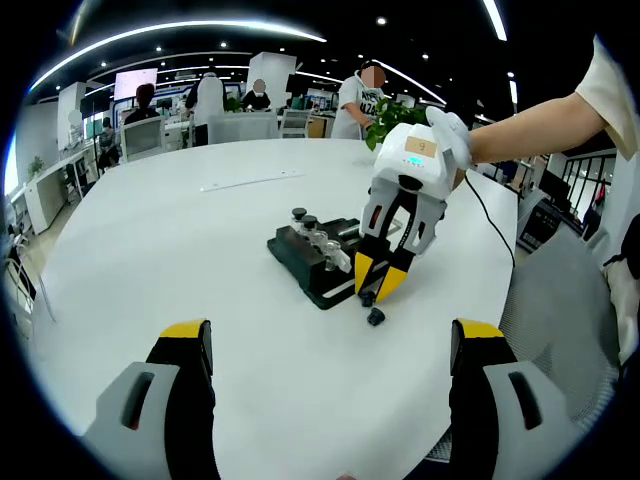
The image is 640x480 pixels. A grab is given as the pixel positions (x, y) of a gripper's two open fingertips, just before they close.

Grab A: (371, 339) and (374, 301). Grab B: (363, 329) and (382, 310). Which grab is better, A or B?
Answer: B

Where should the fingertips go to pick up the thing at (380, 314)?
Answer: [[353, 325], [390, 311]]

